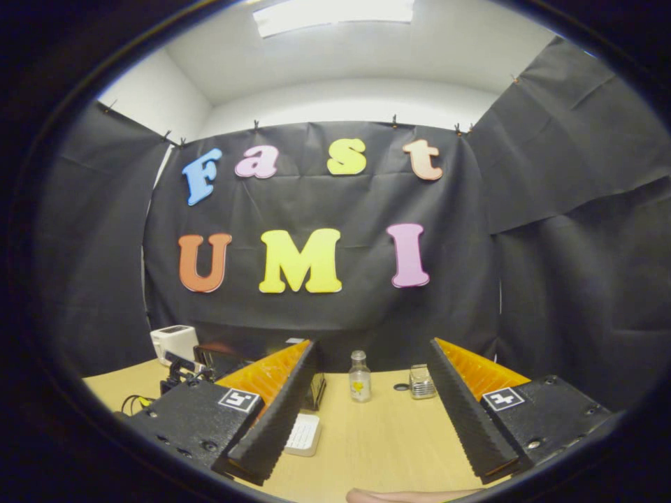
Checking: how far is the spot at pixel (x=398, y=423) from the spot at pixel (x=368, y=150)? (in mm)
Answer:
Around 1185 mm
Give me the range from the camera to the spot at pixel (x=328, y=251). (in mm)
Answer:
Around 887 mm
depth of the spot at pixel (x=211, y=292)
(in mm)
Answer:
Around 876 mm
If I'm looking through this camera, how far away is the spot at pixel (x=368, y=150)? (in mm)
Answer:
Around 969 mm
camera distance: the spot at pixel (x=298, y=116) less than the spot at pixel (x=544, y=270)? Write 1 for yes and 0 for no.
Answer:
0
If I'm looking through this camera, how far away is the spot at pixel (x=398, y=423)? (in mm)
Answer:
Around 367 mm
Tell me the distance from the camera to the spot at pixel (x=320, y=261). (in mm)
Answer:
Around 882 mm
